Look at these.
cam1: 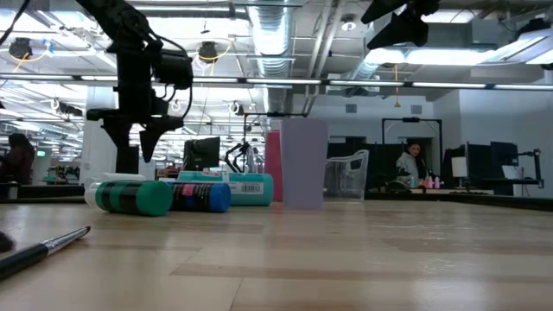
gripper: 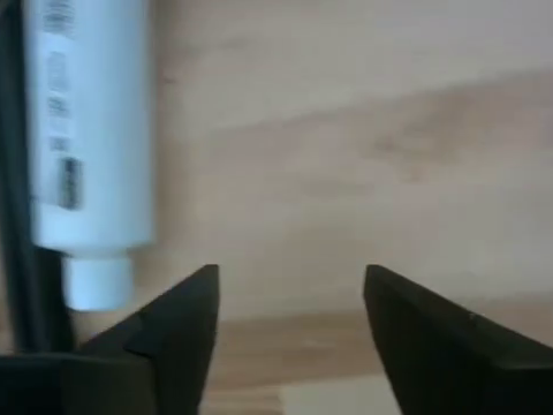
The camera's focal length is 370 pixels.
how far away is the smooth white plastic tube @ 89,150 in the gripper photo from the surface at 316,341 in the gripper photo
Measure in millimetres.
130 millimeters
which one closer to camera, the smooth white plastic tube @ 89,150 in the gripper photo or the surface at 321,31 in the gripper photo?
the smooth white plastic tube @ 89,150 in the gripper photo
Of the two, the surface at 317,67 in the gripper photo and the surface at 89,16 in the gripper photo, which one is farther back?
the surface at 317,67 in the gripper photo
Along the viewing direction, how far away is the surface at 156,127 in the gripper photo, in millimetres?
185 millimeters
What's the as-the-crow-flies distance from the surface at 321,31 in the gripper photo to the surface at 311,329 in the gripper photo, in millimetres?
141 millimeters
